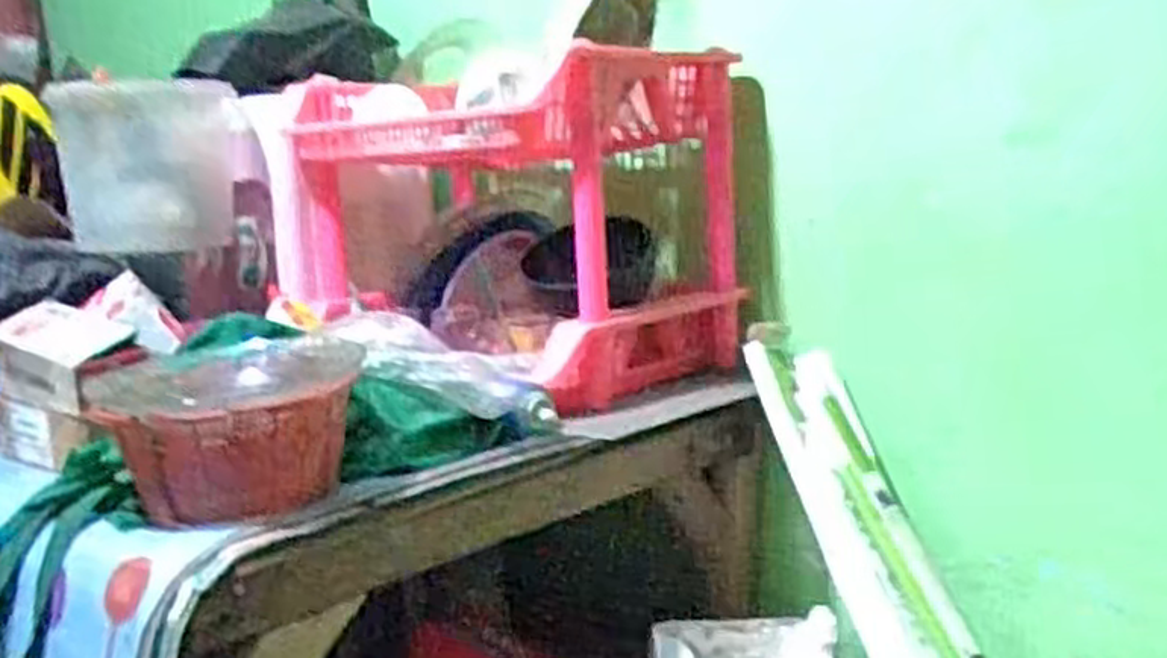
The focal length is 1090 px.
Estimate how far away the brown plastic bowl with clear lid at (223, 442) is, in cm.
86.0
